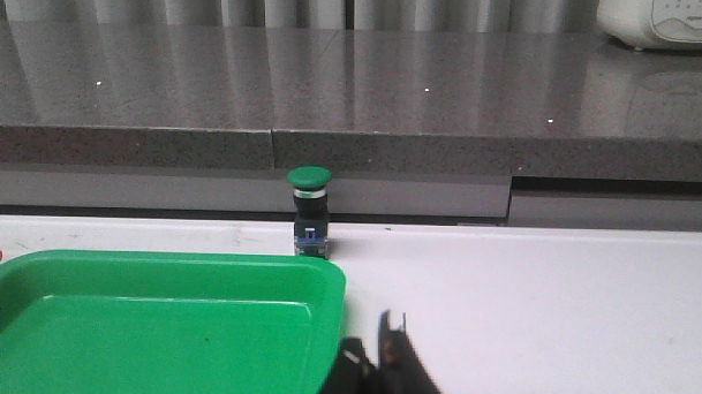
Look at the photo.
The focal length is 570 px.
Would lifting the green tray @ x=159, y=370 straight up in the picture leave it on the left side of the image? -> Yes.
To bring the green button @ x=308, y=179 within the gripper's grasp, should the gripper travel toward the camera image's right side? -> No.
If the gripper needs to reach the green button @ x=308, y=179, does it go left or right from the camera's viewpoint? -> Left.
